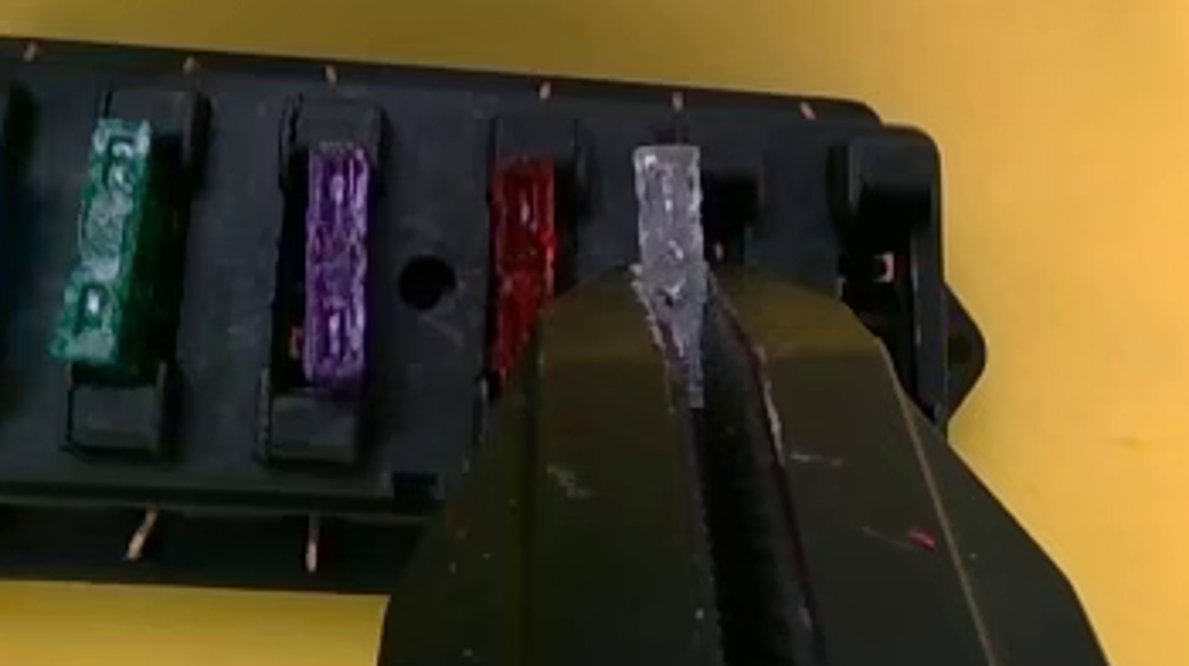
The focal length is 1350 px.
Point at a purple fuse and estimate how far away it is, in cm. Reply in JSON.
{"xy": [338, 174], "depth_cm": 11.2}
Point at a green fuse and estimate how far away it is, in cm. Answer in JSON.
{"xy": [103, 321], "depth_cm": 10.4}
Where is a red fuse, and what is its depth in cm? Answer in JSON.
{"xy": [528, 198], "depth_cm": 11.3}
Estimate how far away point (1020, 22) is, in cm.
15.1
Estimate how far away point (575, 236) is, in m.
0.116
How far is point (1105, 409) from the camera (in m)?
0.140
